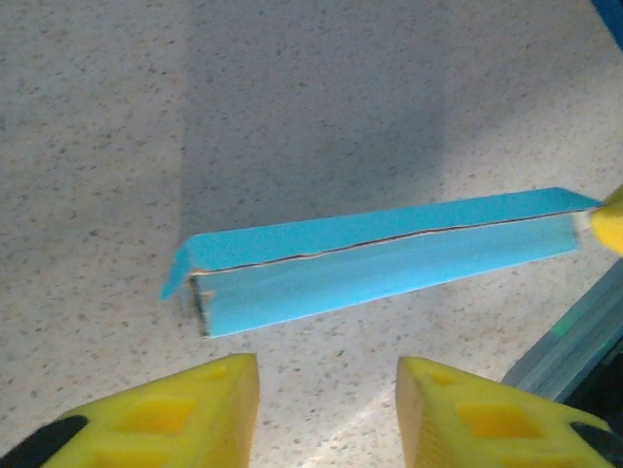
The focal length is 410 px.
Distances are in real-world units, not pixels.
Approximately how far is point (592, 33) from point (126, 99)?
0.503m

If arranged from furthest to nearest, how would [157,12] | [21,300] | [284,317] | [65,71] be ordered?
[157,12]
[65,71]
[21,300]
[284,317]

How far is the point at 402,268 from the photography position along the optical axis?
0.173 metres

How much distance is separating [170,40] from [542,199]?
0.273 metres

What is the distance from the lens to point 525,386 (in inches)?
13.47

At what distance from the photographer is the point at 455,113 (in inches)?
14.63

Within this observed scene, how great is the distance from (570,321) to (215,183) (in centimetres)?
33.5

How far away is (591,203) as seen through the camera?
8.21 inches

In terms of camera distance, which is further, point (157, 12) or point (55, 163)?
point (157, 12)

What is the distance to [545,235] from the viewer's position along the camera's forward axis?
0.667 ft

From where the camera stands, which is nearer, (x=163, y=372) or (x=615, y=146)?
(x=163, y=372)

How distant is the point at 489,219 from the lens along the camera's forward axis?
0.181 metres

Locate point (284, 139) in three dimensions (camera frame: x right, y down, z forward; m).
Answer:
(-0.021, -0.072, 0.316)

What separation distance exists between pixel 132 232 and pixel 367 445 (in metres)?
0.218

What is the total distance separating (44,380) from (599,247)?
47.0cm

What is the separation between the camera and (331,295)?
16.4 cm

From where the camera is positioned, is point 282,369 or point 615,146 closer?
point 282,369

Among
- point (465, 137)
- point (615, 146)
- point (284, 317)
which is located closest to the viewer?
point (284, 317)

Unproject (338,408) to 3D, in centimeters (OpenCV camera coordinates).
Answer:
(1.9, 12.2, 29.0)

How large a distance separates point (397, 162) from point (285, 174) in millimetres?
98

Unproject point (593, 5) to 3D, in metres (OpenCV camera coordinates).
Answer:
(0.333, -0.269, 0.468)

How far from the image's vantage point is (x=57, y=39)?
0.279 meters

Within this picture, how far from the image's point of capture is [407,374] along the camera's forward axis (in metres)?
0.084
